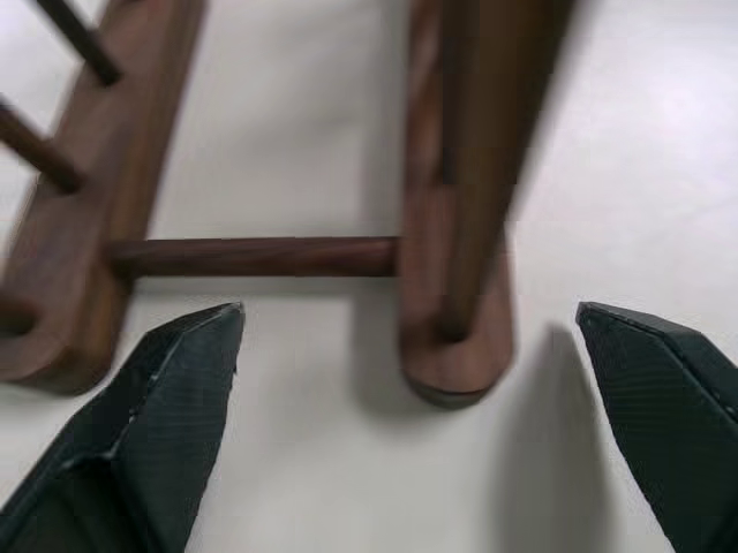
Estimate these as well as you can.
i need the depth for the point at (197, 287)
Options: 4.6 inches | 3.2 inches | 6.6 inches | 9.6 inches
=> 4.6 inches
The point at (539, 535) or the point at (314, 216): which one is farther away from the camera?
Options: the point at (314, 216) | the point at (539, 535)
=> the point at (314, 216)
For this image, is the camera closer to the point at (303, 242) or not, when compared with the point at (361, 153)?
Options: No | Yes
=> Yes
From this vantage point, how far off is the point at (143, 272)?
Options: 9.4 inches | 20.0 inches | 4.4 inches | 2.1 inches
=> 4.4 inches
How far is it from the point at (197, 287) over to the point at (539, 535)?
Options: 7.0 inches | 3.7 inches
=> 3.7 inches
How far does the camera sit from the point at (373, 245)?
Options: 2.6 inches | 4.0 inches | 1.7 inches | 1.1 inches
=> 4.0 inches
